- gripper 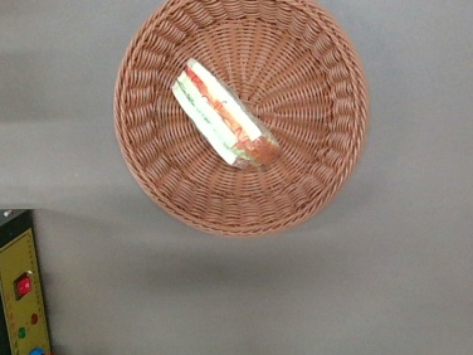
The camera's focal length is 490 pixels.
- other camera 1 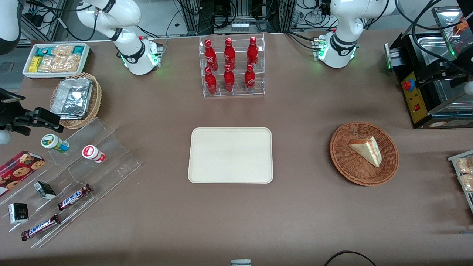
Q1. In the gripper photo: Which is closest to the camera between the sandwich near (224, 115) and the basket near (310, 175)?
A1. the sandwich

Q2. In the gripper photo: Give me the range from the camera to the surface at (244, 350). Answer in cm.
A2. 69.3 centimeters

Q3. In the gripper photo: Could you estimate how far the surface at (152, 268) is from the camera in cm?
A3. 67.4 centimeters

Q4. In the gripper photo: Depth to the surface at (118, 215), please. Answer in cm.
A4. 66.1 centimeters

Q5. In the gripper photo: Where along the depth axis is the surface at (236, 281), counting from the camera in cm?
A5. 67.2 centimeters

